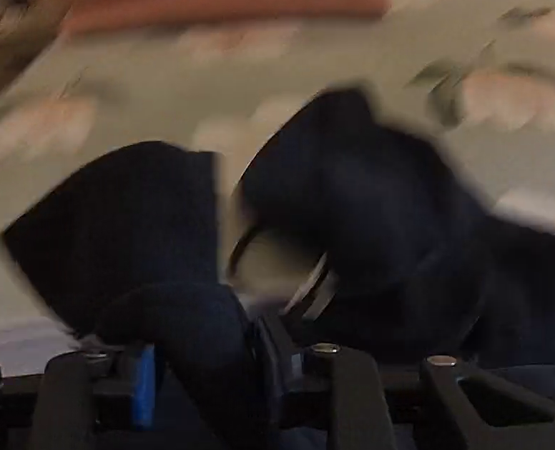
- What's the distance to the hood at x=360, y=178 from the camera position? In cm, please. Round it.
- From the lens, the hood at x=360, y=178 is about 32 cm away.
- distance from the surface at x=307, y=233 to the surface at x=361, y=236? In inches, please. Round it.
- From the surface at x=307, y=233 to the surface at x=361, y=236 it is 2 in.
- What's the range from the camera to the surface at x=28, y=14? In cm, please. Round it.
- Relative to the camera, the surface at x=28, y=14 sits at a depth of 131 cm.
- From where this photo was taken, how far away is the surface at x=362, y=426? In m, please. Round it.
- From where the picture was taken, the surface at x=362, y=426 is about 0.07 m away.
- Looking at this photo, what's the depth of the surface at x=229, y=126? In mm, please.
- Relative to the camera, the surface at x=229, y=126 sits at a depth of 485 mm.
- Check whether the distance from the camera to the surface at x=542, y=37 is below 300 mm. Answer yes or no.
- No.
